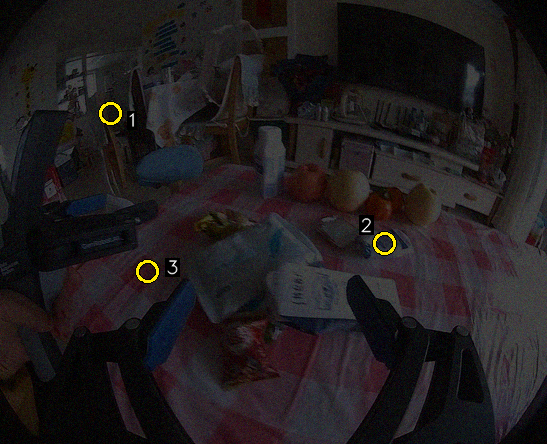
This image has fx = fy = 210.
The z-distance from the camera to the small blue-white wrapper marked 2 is 26.1 cm.
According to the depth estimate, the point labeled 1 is 111.9 cm from the camera.
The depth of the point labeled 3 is 24.3 cm.
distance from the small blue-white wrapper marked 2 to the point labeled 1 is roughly 188.9 cm
